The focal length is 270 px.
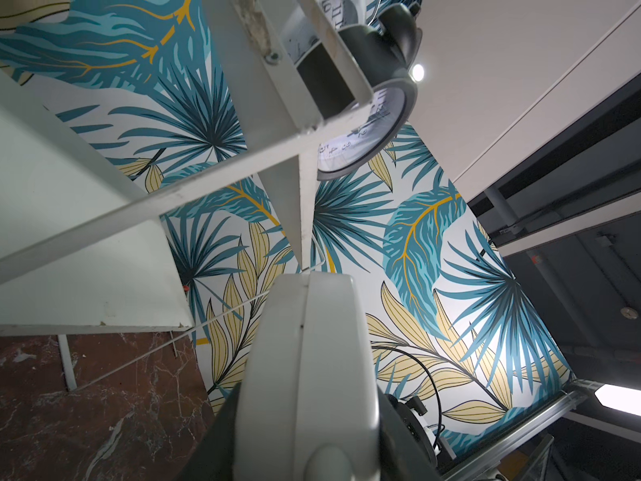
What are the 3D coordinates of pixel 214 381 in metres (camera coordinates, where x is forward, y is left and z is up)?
(0.739, 0.298, -0.371)

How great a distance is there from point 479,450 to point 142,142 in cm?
115.3

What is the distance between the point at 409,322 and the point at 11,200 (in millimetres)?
833

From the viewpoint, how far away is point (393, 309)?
2.675ft

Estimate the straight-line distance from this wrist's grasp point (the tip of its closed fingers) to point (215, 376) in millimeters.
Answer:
774

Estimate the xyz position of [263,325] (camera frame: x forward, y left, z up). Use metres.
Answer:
(0.090, 0.019, -0.027)

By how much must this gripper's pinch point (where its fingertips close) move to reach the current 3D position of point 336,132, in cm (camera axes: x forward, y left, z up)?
(1.8, -1.2, 9.3)

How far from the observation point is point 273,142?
0.342 feet

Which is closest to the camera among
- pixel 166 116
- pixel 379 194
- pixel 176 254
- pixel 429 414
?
pixel 166 116

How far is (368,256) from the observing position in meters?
0.851

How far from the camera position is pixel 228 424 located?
75mm

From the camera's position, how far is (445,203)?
913 mm

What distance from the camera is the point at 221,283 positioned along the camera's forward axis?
0.806 m

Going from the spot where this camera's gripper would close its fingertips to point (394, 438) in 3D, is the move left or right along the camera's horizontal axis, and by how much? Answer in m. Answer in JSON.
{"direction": "right", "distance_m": 0.025}

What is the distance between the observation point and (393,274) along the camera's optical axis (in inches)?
33.12

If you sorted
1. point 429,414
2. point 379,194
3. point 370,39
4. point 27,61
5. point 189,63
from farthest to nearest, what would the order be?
point 379,194, point 429,414, point 189,63, point 27,61, point 370,39

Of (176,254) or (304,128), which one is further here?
(176,254)

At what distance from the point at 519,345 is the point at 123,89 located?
1173 mm

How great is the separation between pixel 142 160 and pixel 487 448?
1.162m

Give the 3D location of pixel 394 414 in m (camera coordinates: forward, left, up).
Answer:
(0.079, -0.021, -0.047)

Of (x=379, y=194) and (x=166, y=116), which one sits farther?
(x=379, y=194)

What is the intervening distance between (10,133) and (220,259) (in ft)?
2.198

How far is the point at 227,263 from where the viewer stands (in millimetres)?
823

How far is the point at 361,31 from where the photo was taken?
163mm

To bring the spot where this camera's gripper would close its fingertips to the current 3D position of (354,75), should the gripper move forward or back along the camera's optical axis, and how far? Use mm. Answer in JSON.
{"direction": "forward", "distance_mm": 22}

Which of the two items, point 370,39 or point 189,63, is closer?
point 370,39

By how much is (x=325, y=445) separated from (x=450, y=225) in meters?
0.928
